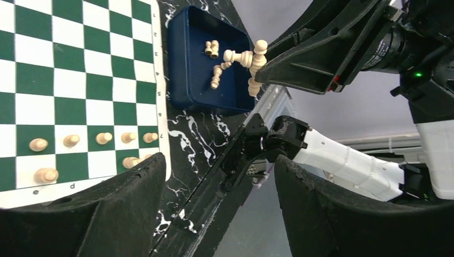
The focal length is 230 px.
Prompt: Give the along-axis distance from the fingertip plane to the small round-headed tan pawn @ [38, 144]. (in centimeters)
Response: 7.7 cm

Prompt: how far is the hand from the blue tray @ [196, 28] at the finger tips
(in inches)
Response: 16.3 in

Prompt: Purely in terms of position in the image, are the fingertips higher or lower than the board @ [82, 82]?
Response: Lower

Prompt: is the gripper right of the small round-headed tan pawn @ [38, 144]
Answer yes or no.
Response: Yes

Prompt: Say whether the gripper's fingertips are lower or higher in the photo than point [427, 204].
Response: Higher

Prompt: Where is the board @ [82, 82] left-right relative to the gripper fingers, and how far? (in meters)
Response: 0.192 m to the left

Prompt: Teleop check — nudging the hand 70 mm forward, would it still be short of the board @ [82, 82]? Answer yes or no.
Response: Yes

